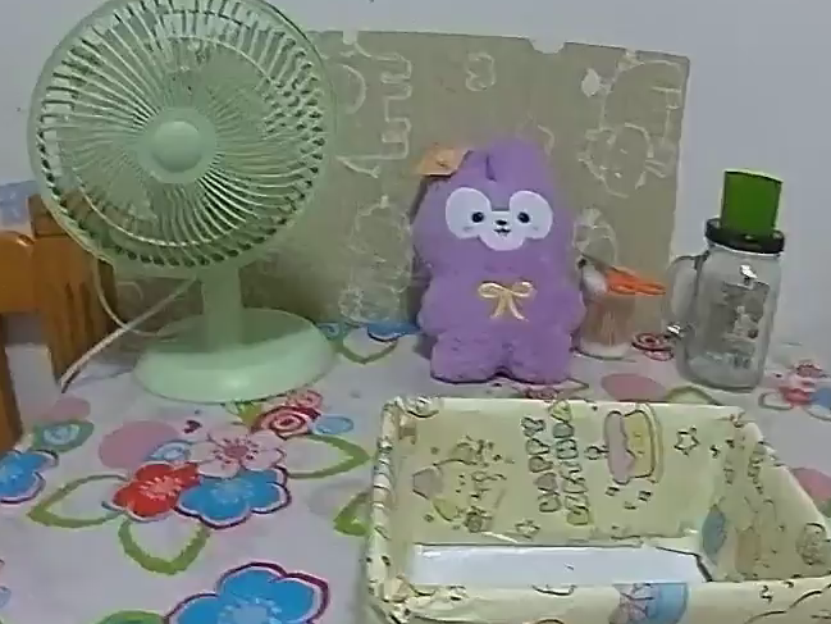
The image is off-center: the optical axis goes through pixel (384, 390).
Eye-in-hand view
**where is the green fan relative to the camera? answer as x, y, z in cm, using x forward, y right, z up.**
(47.0, -14.1, 20.4)

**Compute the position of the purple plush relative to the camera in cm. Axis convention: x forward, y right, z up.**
(64.1, 7.9, 16.6)

